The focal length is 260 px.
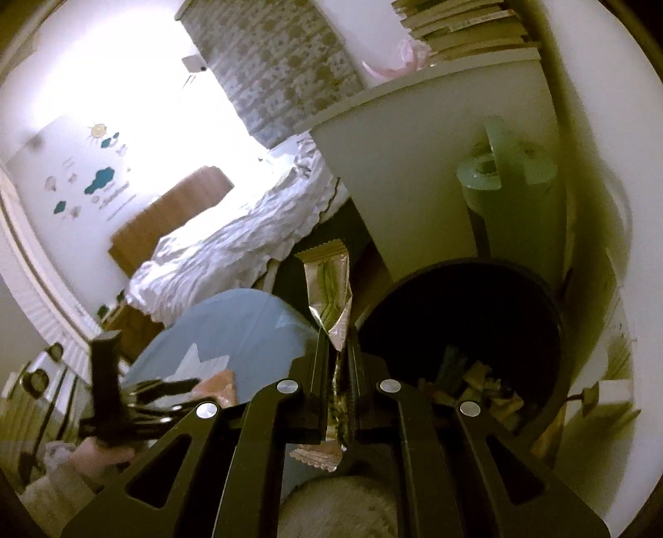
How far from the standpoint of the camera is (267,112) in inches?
71.31

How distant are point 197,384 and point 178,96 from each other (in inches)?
112.40

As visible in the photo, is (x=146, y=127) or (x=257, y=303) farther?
(x=146, y=127)

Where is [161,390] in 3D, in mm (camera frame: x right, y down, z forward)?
(-221, 145, 250)

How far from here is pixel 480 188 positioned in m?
0.298

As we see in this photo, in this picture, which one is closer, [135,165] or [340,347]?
[340,347]

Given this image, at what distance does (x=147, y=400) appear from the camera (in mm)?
225

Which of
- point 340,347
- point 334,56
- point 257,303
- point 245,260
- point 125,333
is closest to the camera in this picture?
point 340,347

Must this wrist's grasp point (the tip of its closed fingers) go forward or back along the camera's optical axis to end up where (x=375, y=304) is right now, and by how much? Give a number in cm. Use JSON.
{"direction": "forward", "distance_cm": 21.7}

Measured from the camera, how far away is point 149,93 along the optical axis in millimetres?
1626

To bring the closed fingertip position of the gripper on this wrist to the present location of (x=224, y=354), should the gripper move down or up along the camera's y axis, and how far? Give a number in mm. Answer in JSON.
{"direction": "down", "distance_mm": 75}

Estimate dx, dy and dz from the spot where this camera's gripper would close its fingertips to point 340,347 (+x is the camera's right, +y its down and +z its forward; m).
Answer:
(0.001, -0.007, -0.027)

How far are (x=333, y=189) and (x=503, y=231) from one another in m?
0.853

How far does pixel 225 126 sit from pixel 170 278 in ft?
5.495

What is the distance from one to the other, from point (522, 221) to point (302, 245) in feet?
2.398

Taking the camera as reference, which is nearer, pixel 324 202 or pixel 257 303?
pixel 257 303

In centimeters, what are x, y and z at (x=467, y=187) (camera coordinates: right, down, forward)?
(19.5, -13.0, 32.3)

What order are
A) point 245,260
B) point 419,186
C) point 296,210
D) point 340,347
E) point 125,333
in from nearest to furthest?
point 340,347, point 419,186, point 245,260, point 296,210, point 125,333

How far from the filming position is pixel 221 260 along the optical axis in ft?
2.648

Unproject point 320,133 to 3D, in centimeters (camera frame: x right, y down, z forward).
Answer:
(-3.5, -35.2, 56.0)

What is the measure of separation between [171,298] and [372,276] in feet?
3.407

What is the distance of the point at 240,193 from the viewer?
2324 mm

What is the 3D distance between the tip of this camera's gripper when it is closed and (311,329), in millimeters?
186

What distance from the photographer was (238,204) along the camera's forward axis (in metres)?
2.124

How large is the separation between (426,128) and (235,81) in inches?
84.66

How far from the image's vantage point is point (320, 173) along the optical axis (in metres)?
1.118

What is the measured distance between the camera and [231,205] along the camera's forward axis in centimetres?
215.9
